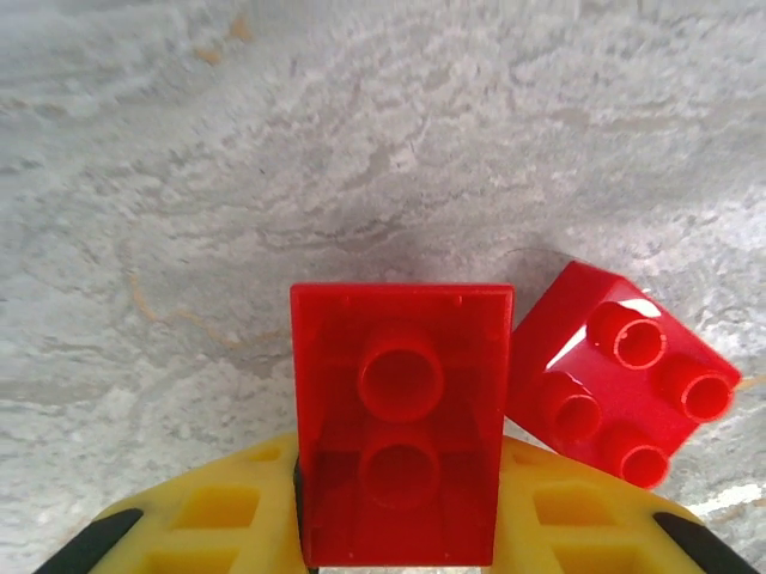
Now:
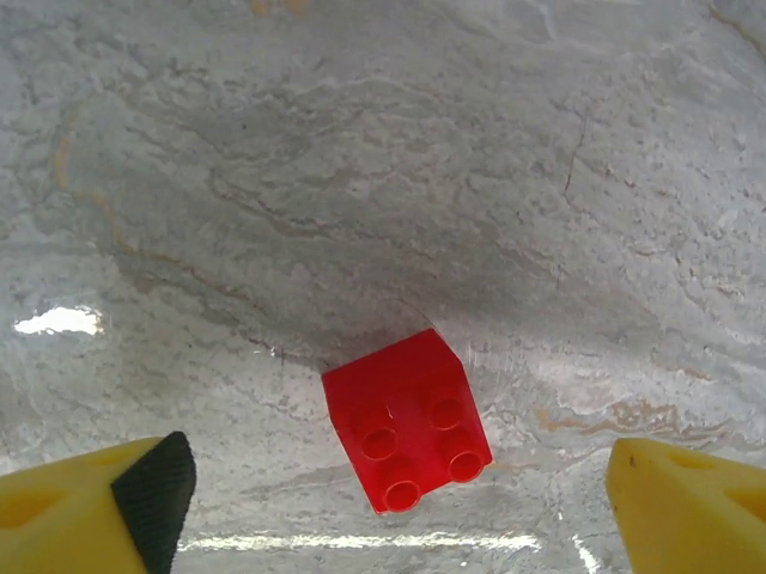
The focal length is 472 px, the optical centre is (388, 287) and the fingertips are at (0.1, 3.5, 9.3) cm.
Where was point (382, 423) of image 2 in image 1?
[566, 392]
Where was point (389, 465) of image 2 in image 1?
[605, 438]
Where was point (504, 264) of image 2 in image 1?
[616, 142]
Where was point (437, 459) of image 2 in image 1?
[663, 405]
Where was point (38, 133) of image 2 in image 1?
[112, 284]
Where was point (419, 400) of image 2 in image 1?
[597, 346]
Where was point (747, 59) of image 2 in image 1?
out of view
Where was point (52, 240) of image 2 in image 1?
[171, 370]
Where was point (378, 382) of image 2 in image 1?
[539, 349]
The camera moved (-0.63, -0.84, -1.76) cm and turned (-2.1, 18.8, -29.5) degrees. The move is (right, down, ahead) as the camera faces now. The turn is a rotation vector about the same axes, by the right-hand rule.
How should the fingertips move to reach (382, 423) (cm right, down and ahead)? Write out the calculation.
Same point in image 1: (566, 392)
Lens distortion: small
Corrected for the turn = (566, 392) rotated by (2.1, -18.8, 29.5) degrees = (344, 402)
Shift in x = 344 - 382 = -38 px
Pixels from centre = 344 - 388 = -44 px
Depth = (focal length * move right - pixels from centre * move ahead) / shift = (472 * (-0.63) - (-44) * (-1.76)) / (-38) = (-297.36 - 77.44) / (-38) = -374.8 / (-38) = 9.9 cm
Right of the camera = (x - centre x) * depth / focal length = (382 - 388) * 9.9 / 472 = -0.1 cm
Down from the camera = (y - centre y) * depth / focal length = (423 - 287) * 9.9 / 472 = 2.9 cm
From the fingertips = (right, down, depth) - fingertips = (-0.1, 2.9, 9.9) - (0.1, 3.5, 9.3) = (-0.2, -0.6, 0.6) cm
Between the fingers? maybe
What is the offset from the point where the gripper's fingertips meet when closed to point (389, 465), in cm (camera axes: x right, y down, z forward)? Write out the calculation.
Same point in image 1: (605, 438)
Lens distortion: small
Corrected for the turn = (605, 438) rotated by (2.1, -18.8, 29.5) degrees = (354, 454)
Shift in x = 354 - 389 = -35 px
Pixels from centre = 354 - 388 = -34 px
Depth = (focal length * move right - pixels from centre * move ahead) / shift = (472 * (-0.63) - (-34) * (-1.76)) / (-35) = (-297.36 - 59.84) / (-35) = -357.2 / (-35) = 10.2 cm
Right of the camera = (x - centre x) * depth / focal length = (389 - 388) * 10.2 / 472 = 0.0 cm
Down from the camera = (y - centre y) * depth / focal length = (465 - 287) * 10.2 / 472 = 3.8 cm
From the fingertips = (right, down, depth) - fingertips = (0.0, 3.8, 10.2) - (0.1, 3.5, 9.3) = (-0.1, 0.3, 0.9) cm
Between the fingers? maybe
